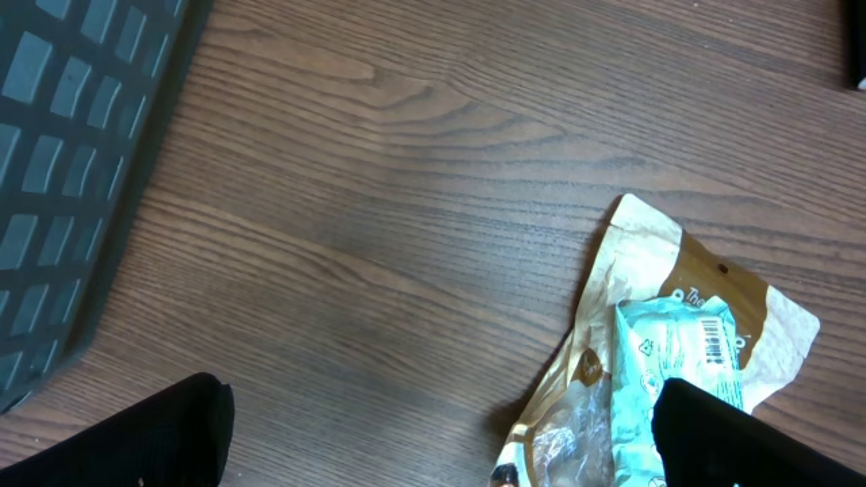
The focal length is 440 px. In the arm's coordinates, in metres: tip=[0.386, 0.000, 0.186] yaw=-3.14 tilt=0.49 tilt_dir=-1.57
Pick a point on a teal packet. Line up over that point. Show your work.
Teal packet: at (674, 337)
Going straight down, the gripper lands at: (432, 305)
Gap right in the image ≈ 0.132 m
Gap up in the image ≈ -0.010 m
Image right, in the arm's axes = (cos(yaw), sin(yaw)) = (cos(-3.14), sin(-3.14)) = (-1.000, -0.002)
Image up, in the arm's axes = (-sin(yaw), cos(yaw)) = (0.002, -1.000)
Move = gap right * image right + gap up * image up = 0.132 * (-1.000, -0.002) + (-0.010) * (0.002, -1.000) = (-0.132, 0.010) m
Goal = tip + move = (0.386, 0.000) + (-0.132, 0.010) = (0.254, 0.010) m
Length of the move = sqrt((-0.132)^2 + 0.010^2) = 0.132 m
Lined up to begin with (within 0.02 m)? 0.132 >= 0.02, so no
